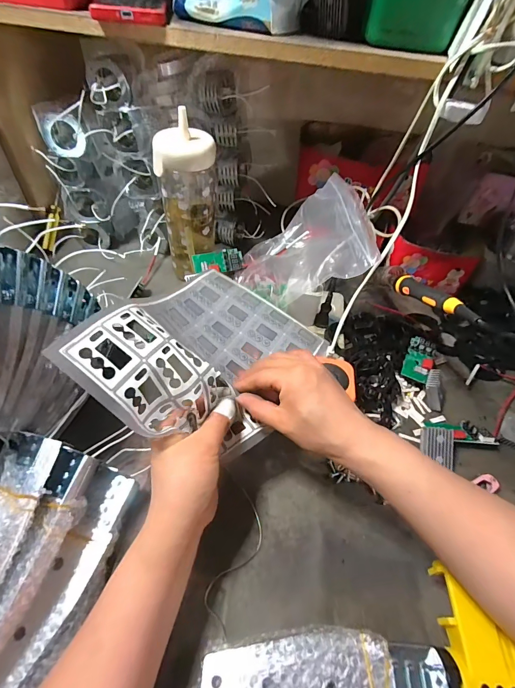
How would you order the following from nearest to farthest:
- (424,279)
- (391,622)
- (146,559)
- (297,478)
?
(146,559) → (391,622) → (297,478) → (424,279)

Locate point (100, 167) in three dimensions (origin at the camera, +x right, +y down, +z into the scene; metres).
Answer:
(-0.250, -0.280, 0.537)

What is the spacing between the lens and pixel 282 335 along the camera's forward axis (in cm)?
39.7

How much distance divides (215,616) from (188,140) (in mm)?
508

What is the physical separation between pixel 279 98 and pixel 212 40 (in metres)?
0.273

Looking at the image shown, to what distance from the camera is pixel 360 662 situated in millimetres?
256

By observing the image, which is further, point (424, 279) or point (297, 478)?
point (424, 279)

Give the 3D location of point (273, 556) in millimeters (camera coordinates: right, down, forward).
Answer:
(15, 201, 319)

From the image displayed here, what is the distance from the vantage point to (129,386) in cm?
24.2

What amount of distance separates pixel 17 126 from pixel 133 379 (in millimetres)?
497

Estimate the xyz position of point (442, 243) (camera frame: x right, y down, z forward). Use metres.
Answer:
(0.339, -0.183, 0.616)

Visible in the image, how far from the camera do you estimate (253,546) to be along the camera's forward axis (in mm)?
323

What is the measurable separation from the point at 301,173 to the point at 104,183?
324mm

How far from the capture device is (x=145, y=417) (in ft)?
0.857

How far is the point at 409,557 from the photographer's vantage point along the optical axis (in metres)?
0.322

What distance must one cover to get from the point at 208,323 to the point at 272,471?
178 mm

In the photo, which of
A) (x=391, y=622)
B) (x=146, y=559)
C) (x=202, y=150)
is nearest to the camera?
(x=146, y=559)

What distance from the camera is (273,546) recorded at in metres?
0.325

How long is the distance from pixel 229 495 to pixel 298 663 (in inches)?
5.48

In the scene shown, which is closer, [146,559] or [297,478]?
[146,559]

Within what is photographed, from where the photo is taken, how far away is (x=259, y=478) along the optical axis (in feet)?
1.189

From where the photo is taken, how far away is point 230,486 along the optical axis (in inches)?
13.81
